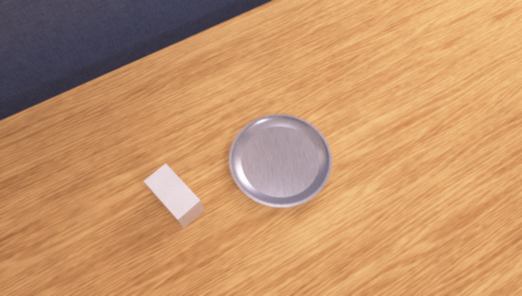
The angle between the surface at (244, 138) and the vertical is 62°.
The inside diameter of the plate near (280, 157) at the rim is 19 cm.
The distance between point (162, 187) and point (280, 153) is 23 cm.
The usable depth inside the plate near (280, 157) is 1 cm.
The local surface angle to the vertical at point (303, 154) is 90°.
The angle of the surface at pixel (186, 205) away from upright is 90°.
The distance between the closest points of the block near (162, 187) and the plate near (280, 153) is 7 cm.
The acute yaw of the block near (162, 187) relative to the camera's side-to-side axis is 46°.
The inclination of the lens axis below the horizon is 63°.
